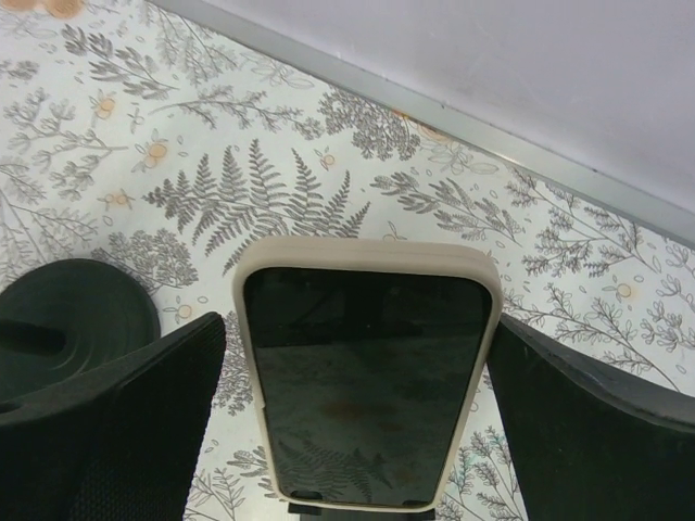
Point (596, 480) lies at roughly 8.0 cm from the camera.
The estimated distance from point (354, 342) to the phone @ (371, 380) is 1.8 cm.
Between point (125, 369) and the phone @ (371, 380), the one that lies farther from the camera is the phone @ (371, 380).
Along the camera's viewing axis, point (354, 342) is 13.5 cm out.
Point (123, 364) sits 10.1 cm from the camera.
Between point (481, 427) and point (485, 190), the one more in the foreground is point (481, 427).
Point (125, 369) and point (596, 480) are 9.2 cm apart.
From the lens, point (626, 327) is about 30.0 cm away.
